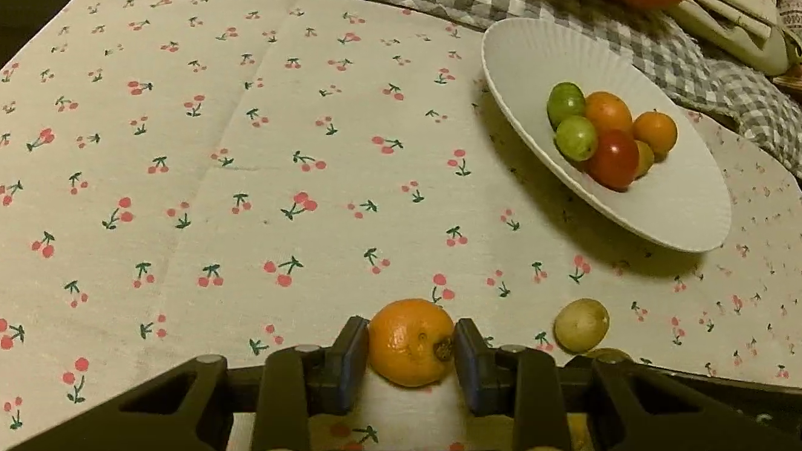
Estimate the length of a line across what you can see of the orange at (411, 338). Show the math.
True span: about 3.4 cm
Edge pixels: (411, 298), (411, 388)
Span in the image = 388 - 298 = 90 px
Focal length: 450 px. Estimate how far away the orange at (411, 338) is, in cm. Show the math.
Distance = focal length * true span / span in the image = 450 * 3.4 / 90 = 17.0 cm
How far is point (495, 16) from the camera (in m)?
0.349
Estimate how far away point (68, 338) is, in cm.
13.7
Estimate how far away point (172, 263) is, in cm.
17.1
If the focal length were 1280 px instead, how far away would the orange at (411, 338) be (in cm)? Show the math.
Distance = focal length * true span / span in the image = 1280 * 3.4 / 90 = 48.4 cm
